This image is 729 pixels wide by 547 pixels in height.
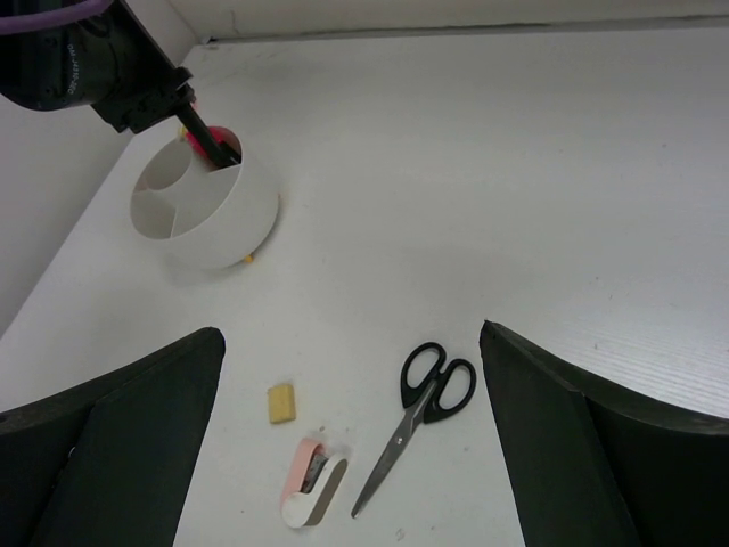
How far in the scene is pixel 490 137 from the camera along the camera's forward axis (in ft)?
1.561

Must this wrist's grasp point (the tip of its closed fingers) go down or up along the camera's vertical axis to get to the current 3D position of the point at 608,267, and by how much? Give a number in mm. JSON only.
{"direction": "up", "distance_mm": 27}

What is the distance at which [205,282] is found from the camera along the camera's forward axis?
1.749ft

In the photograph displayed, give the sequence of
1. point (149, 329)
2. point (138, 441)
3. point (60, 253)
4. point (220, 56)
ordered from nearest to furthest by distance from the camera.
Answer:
point (138, 441) < point (149, 329) < point (60, 253) < point (220, 56)

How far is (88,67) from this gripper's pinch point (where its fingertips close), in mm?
256

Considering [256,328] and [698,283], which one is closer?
[698,283]

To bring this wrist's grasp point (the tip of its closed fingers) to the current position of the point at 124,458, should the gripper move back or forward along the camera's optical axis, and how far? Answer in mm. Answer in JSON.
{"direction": "back", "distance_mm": 60}

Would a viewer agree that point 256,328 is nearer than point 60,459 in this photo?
No

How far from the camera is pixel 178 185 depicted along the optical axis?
44.4 cm

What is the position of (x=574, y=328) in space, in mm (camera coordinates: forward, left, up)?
(365, -170, -43)

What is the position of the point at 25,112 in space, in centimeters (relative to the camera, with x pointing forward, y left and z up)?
(63.3, 48.5, 23.3)

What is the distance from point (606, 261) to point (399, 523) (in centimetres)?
27.4

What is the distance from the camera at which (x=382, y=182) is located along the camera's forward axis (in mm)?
502

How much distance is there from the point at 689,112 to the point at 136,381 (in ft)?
1.631

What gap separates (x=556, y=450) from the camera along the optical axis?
0.090 meters

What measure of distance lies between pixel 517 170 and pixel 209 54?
0.589 metres

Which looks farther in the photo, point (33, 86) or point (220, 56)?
point (220, 56)

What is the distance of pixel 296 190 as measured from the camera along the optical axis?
21.39 inches

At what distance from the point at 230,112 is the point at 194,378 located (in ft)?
2.035

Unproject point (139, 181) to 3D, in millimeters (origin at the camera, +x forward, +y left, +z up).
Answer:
(501, 254, 106)

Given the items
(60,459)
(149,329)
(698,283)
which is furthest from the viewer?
(149,329)

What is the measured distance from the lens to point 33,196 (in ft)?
2.173

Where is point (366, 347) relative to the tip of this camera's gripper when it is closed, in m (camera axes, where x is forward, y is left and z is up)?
(0.275, -0.005, -0.047)

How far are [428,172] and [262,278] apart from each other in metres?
0.217

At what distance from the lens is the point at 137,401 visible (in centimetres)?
9.4

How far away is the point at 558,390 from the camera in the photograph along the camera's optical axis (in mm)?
89

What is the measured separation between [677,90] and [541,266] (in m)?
0.219
